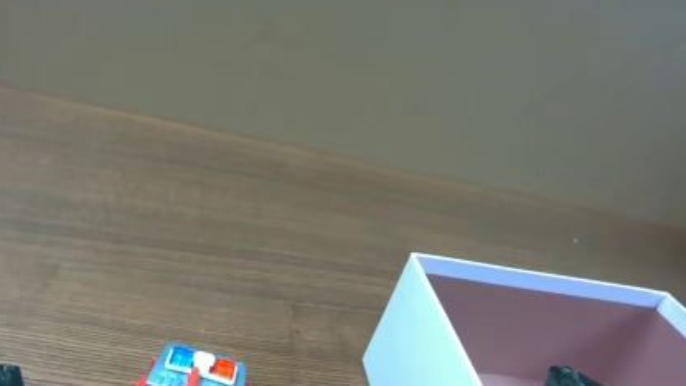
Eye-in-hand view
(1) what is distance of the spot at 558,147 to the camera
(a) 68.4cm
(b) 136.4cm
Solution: a
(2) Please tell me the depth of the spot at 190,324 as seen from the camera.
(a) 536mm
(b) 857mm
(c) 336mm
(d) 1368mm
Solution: c
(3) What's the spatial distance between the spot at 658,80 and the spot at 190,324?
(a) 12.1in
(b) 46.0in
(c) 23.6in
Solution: c
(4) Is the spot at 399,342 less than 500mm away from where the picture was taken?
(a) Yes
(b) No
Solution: a
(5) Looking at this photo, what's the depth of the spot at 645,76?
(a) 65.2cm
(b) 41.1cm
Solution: a
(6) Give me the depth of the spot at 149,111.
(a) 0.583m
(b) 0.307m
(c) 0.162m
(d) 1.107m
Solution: a
